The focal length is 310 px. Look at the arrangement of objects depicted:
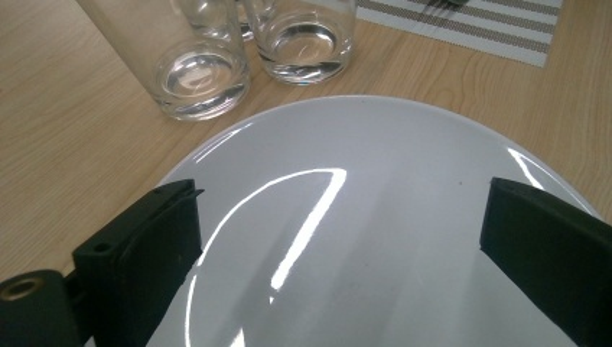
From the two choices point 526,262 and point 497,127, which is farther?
point 497,127

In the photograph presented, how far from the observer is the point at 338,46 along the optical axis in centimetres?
19.5

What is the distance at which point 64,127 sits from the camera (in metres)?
0.201

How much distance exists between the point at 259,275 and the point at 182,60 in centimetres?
11.2

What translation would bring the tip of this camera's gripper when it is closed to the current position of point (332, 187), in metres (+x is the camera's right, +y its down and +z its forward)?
(0.003, -0.001, 0.040)

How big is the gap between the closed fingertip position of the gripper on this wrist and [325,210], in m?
0.037

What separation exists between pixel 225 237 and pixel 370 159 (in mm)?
79

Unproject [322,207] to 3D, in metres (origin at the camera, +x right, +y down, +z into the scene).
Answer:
(0.007, 0.016, 0.150)

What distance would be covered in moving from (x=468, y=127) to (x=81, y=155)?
21.7 centimetres

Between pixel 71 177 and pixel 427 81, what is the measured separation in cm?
22.3

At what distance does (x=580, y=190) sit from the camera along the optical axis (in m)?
0.155

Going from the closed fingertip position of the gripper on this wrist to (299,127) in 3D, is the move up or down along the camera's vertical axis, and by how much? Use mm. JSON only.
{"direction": "up", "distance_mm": 31}

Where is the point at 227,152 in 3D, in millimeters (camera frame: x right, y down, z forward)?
(-39, -10, 156)

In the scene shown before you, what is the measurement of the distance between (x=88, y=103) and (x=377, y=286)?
0.217 metres

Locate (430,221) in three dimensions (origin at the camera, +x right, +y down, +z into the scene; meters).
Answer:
(0.056, 0.022, 0.141)

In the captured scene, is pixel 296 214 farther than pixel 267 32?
No

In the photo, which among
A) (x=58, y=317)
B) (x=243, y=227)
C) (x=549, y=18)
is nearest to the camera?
(x=58, y=317)

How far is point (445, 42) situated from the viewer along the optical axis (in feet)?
0.717

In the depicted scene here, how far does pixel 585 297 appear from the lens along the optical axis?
0.211 ft

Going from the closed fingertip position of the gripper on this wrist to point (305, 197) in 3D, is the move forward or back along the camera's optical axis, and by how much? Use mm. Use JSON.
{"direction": "forward", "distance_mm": 39}

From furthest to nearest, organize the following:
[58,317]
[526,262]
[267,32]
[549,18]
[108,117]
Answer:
[549,18], [108,117], [267,32], [526,262], [58,317]

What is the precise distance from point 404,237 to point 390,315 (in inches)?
1.32

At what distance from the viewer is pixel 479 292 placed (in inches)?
4.96

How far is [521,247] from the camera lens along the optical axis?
0.263 ft

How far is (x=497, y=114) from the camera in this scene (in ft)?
0.599

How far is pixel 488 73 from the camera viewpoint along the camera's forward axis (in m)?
0.201

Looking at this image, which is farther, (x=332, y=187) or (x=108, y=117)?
(x=108, y=117)
